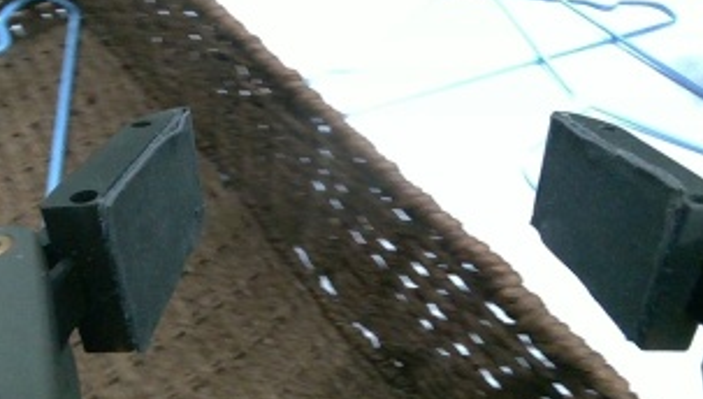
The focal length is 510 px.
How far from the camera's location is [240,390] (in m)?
0.226

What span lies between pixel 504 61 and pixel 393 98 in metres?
0.108

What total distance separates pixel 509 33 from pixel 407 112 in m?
0.140

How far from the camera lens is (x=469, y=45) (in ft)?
1.316

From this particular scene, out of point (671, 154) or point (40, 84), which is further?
point (671, 154)

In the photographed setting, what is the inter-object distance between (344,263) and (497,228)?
127mm

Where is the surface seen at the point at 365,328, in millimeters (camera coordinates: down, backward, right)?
(62, -243, 7)

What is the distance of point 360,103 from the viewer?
1.135 ft

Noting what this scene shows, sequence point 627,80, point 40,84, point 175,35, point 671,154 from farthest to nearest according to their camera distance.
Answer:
point 627,80 → point 671,154 → point 40,84 → point 175,35

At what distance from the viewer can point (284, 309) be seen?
0.250 m

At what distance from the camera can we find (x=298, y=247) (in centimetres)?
25.3

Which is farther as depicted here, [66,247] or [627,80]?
[627,80]

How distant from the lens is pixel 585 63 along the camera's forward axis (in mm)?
413

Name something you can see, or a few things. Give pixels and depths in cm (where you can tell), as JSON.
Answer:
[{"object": "hanger", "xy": [66, 110]}, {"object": "basket wall", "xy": [430, 305], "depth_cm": 18.2}]

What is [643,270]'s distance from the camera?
83 mm

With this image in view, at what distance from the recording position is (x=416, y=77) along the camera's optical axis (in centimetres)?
36.9

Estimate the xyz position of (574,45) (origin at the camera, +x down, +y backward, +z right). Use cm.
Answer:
(-13.0, -42.3, 18.7)

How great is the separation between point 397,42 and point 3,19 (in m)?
0.262
